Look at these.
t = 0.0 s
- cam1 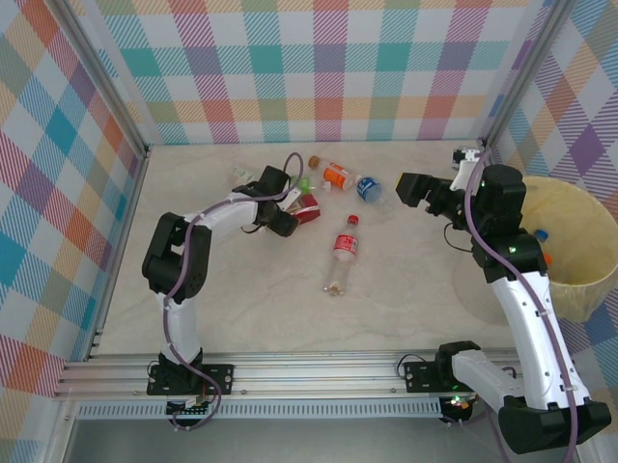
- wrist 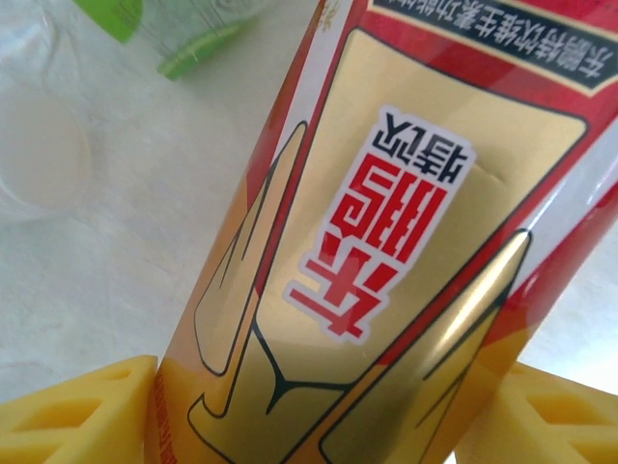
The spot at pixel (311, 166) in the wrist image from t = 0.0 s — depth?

6.0 centimeters.

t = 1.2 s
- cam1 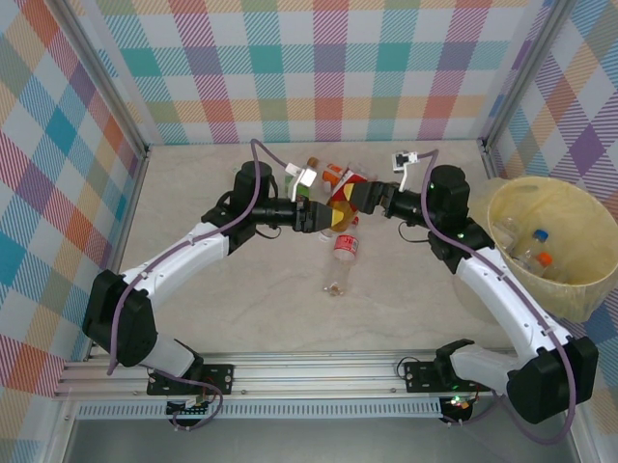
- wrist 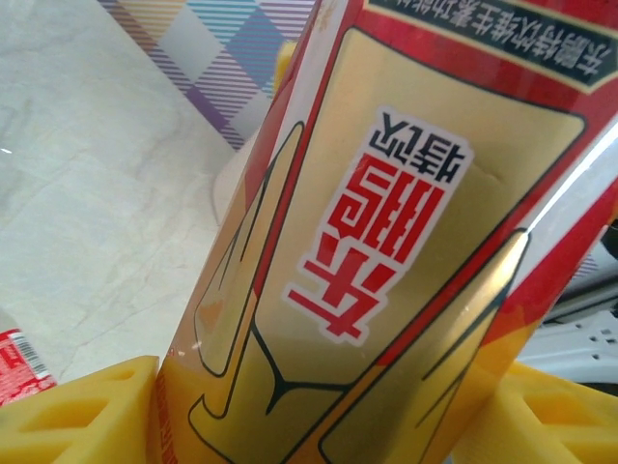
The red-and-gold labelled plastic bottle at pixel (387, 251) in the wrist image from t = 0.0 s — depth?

5.6 centimeters.

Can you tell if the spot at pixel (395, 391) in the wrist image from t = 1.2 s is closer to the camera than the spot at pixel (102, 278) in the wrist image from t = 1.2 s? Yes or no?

Yes.

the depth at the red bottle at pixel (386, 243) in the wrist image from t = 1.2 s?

5.8 centimeters.

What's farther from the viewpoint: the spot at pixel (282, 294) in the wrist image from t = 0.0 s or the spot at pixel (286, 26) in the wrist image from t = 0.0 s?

The spot at pixel (286, 26) in the wrist image from t = 0.0 s.

